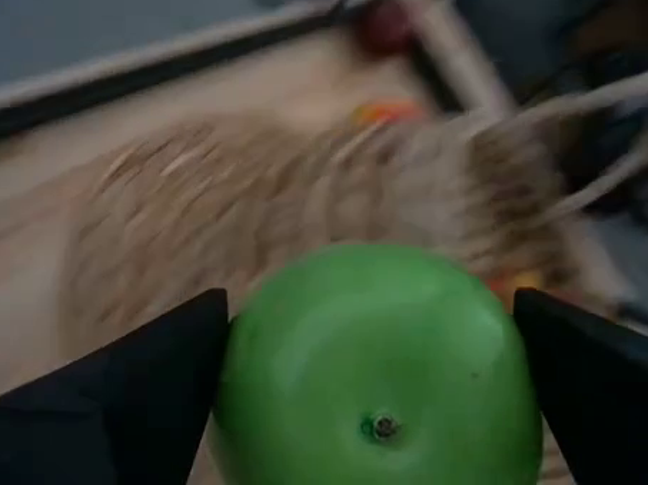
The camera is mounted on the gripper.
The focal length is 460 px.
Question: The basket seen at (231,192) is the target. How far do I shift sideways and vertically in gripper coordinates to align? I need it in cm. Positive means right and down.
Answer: [-10.9, 5.9]

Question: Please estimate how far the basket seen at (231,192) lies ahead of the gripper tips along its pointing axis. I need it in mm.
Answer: 329

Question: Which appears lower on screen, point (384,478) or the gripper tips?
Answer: Point (384,478).

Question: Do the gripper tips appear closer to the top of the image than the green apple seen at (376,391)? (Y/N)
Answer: Y.

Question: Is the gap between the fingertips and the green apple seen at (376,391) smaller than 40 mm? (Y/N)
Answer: Y.

